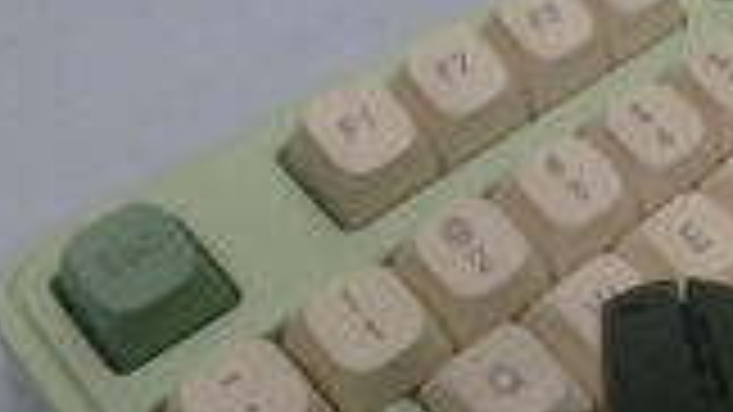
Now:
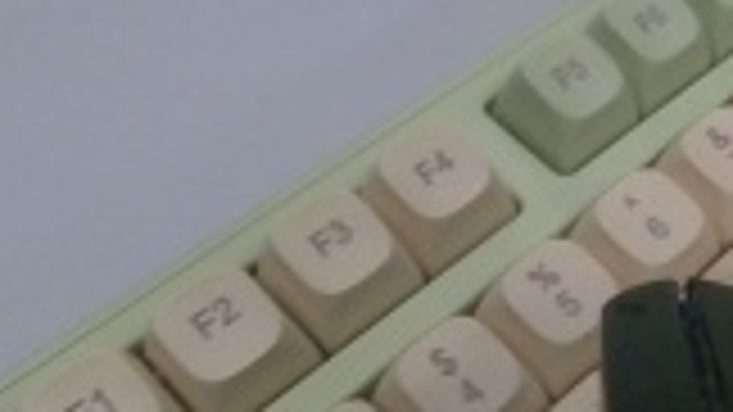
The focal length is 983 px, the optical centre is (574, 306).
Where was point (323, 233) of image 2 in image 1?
[537, 12]
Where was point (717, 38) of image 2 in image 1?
out of view
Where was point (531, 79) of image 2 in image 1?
out of view
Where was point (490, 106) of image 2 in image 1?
out of view
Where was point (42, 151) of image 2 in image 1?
out of view
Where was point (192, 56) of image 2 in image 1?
out of view
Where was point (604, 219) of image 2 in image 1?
out of view
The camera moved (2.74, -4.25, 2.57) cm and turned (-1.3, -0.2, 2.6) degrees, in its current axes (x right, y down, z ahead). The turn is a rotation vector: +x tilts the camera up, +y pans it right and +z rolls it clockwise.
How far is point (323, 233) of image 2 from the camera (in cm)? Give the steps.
Same point in image 1: (537, 12)
Lens distortion: small
With the camera's turn undone = (537, 12) rotated by (1.3, 0.2, -2.6) degrees = (526, -10)
Shift in y = -10 − 233 = -243 px
Pixels from centre = -10 − 306 = -316 px
Depth = (focal length × move down − pixels from centre × move ahead) / shift = (983 × (-4.25) − (-316) × 2.57) / (-243) = (-4177.75 − (-812.12)) / (-243) = -3365.63 / (-243) = 13.9 cm
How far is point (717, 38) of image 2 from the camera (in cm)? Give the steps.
Same point in image 1: out of view, so can't triangulate
Estimated depth ≈ 17.2 cm
